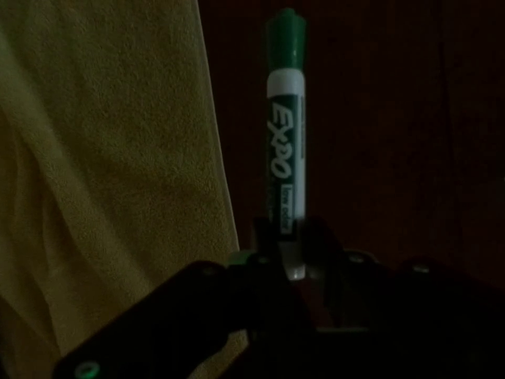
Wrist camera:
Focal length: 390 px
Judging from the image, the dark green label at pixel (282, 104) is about 6 cm long.
